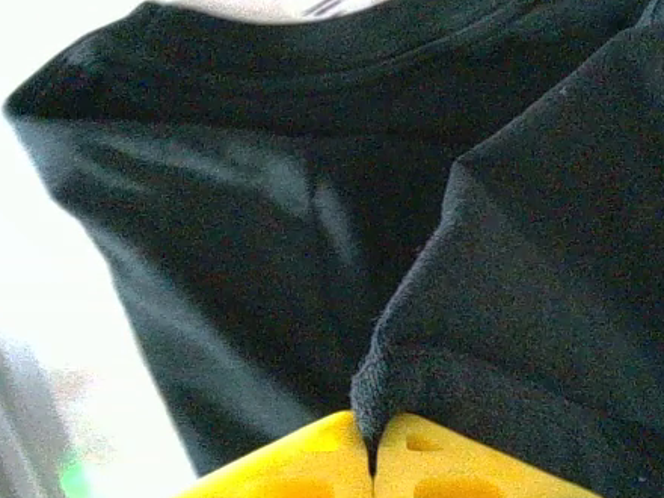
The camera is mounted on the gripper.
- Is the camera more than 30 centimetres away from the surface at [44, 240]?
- no
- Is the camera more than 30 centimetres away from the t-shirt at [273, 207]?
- no
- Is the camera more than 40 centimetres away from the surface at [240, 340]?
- no
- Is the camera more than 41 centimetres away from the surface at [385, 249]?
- no
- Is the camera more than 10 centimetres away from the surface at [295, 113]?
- yes
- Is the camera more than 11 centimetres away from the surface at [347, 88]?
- yes
